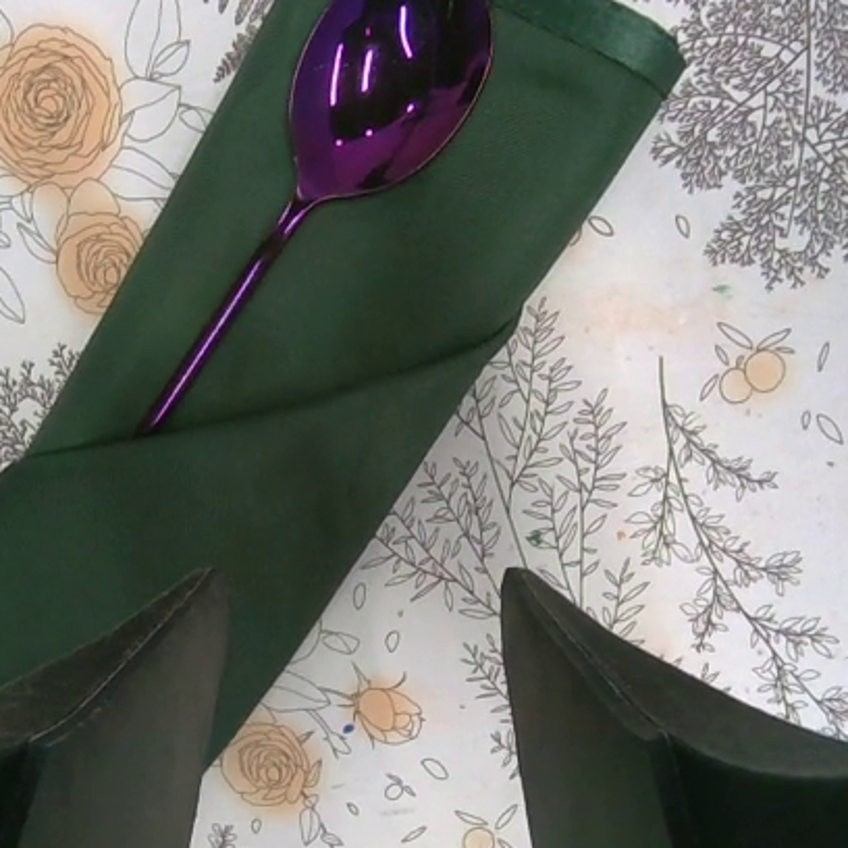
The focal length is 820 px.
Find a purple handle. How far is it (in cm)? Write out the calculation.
Location: (296, 208)
Edges: (146, 433), (303, 200)
Size in pixels = sqrt((303 - 146)**2 + (433 - 200)**2) = 281 px
Actual size ~ 6.9 cm
Distance from the camera = focal length * actual size / size in pixels = 820 * 6.9 / 281 = 20.1 cm
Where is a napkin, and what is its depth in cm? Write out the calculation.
Location: (269, 483)
Edges: (125, 282), (420, 460)
Size in pixels = sqrt((420 - 125)**2 + (460 - 282)**2) = 345 px
Actual size ~ 8.6 cm
Distance from the camera = focal length * actual size / size in pixels = 820 * 8.6 / 345 = 20.4 cm
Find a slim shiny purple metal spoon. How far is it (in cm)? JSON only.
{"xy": [398, 53], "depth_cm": 17.1}
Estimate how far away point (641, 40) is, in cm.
16.4
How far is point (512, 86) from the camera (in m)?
0.17
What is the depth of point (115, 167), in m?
0.21
